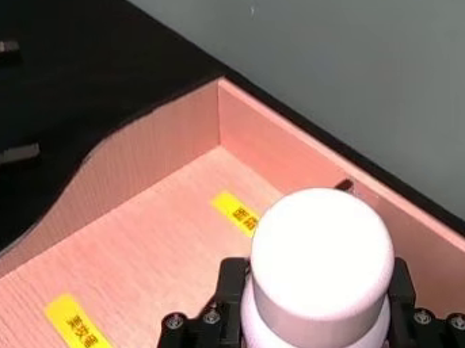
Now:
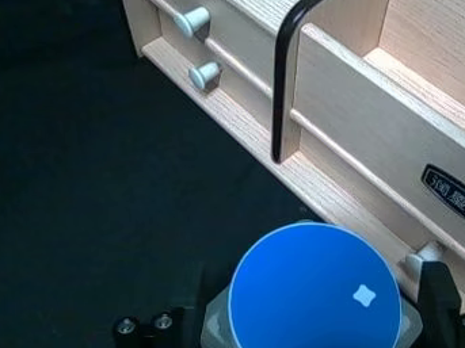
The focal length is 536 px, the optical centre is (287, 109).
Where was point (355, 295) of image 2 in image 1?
out of view
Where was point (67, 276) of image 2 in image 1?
out of view
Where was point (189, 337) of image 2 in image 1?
on the gripper
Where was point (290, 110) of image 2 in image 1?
out of view
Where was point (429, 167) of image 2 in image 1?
out of view
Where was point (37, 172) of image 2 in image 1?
out of view
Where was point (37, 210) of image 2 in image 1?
out of view
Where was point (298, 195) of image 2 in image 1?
out of view
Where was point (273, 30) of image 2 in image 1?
out of view
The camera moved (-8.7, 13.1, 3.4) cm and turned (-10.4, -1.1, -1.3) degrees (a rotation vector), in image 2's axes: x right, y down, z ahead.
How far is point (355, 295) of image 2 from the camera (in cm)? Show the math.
Match in image 1: out of view, so can't triangulate
Depth by eye ≈ 16.4 cm
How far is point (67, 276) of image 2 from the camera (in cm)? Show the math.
Match in image 1: out of view, so can't triangulate
Depth by eye ≈ 21.9 cm
